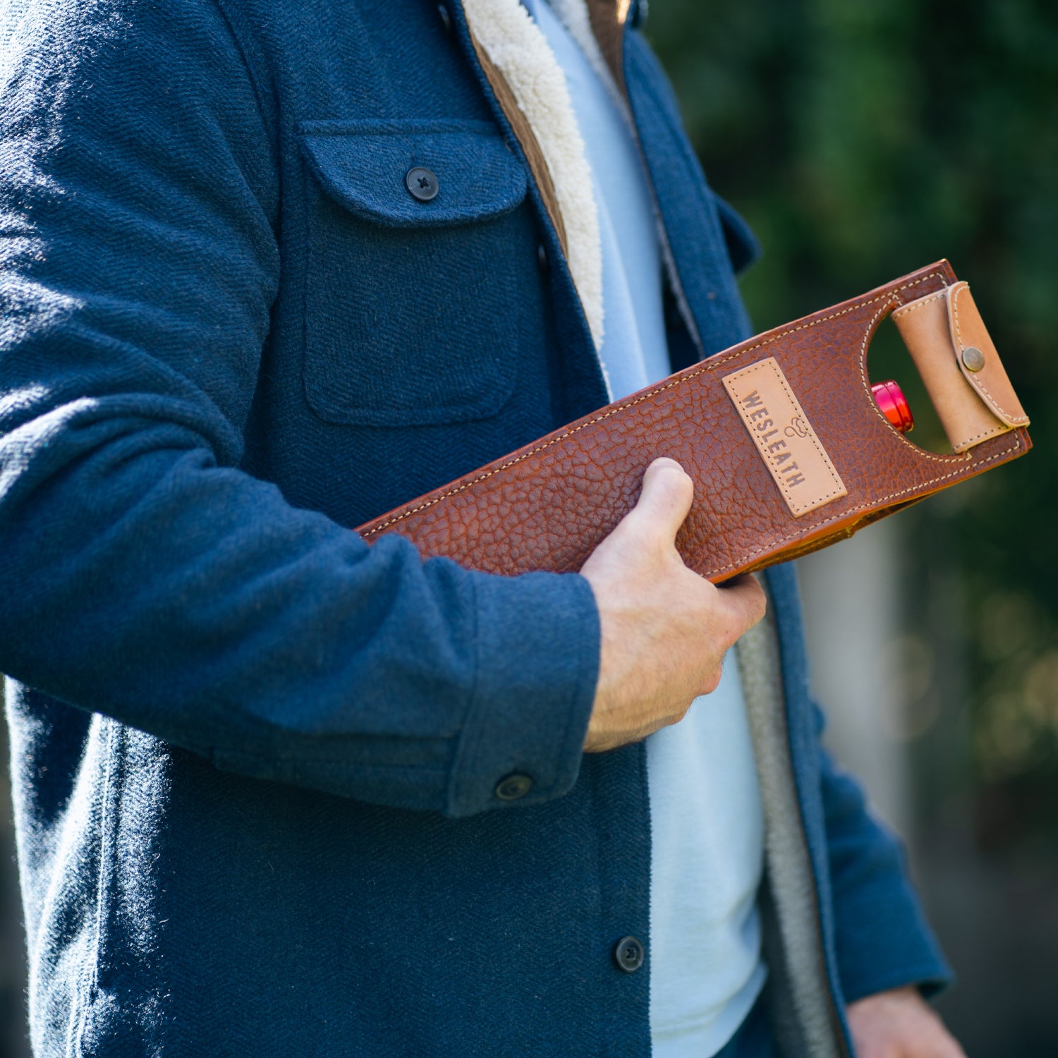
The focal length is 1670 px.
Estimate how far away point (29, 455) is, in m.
0.689
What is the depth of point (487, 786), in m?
0.737
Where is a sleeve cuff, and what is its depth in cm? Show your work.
Location: (527, 692)
Opposite edges: (501, 806), (552, 573)
Size in pixels = sqrt((552 - 501)^2 + (806 - 573)^2) = 239 px
Physical size: about 10.4 cm
Distance = focal length * physical size / size in pixels = 1670 * 10.4 / 239 = 72.7 cm
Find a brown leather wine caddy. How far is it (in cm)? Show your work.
Location: (745, 446)
Opposite edges: (364, 537), (1004, 372)
Size in pixels = sqrt((1004 - 364)^2 + (537 - 372)^2) = 661 px
Physical size: about 32.8 cm
Distance = focal length * physical size / size in pixels = 1670 * 32.8 / 661 = 82.9 cm
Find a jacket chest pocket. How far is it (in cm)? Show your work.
Location: (410, 271)
Opposite edges: (406, 425), (412, 123)
Size in pixels = sqrt((412 - 406)^2 + (425 - 123)^2) = 302 px
Physical size: about 15.0 cm
Distance = focal length * physical size / size in pixels = 1670 * 15.0 / 302 = 82.9 cm
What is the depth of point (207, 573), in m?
0.698
